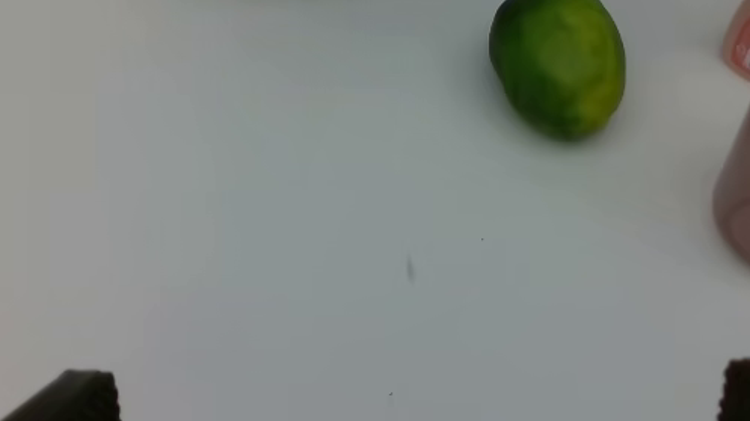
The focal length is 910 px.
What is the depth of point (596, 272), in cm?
42.5
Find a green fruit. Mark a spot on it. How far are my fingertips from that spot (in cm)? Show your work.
Where the fingertips would meet: pixel (417, 394), depth ≈ 12.4 cm
Green fruit: pixel (557, 56), depth ≈ 44.0 cm
Forward = object depth − fingertip depth = 44.0 − 12.4 = 31.6 cm
Right of the fingertips ≈ 7.6 cm
Down from the fingertips ≈ -8.5 cm
Straight-line distance = √(forward² + right² + down²) = √(31.6² + 7.6² + (-8.5)²) = 33.6 cm
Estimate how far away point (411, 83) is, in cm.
49.3
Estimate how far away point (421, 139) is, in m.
0.470
